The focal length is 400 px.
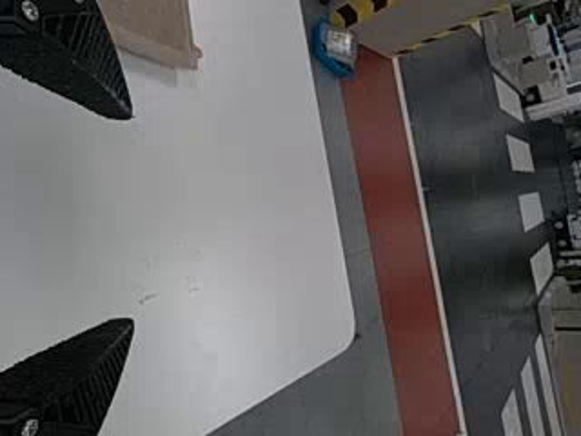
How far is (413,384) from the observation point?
242.1cm

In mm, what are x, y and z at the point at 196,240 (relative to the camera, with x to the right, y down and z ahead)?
(-94, 23, 396)

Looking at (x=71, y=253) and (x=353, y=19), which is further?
(x=353, y=19)

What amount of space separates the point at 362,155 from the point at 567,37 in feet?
35.721

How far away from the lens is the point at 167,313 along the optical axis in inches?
14.14

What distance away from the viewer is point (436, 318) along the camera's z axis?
9.306ft

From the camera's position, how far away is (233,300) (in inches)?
16.50

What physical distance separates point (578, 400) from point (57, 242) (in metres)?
8.024

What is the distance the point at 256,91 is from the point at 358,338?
1786 millimetres

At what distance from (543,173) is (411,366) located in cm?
727.7

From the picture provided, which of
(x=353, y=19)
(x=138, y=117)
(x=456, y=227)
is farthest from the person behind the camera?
(x=456, y=227)

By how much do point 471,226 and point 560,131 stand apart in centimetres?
951.3

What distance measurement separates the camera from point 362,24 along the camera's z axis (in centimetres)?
231.2

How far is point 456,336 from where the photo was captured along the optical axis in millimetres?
3057

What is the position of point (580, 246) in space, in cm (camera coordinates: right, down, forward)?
(559.2, 54.3, 757.5)

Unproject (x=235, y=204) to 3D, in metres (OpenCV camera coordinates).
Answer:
(-0.062, -0.015, 0.442)

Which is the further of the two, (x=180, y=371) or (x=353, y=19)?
(x=353, y=19)

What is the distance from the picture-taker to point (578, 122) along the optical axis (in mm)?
11022

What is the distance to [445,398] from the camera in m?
2.747

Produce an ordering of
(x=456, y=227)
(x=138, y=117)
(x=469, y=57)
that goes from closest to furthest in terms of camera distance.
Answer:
(x=138, y=117), (x=456, y=227), (x=469, y=57)

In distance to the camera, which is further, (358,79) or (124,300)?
(358,79)

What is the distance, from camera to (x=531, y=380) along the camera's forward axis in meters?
4.521

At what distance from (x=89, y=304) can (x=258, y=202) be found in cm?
21.9
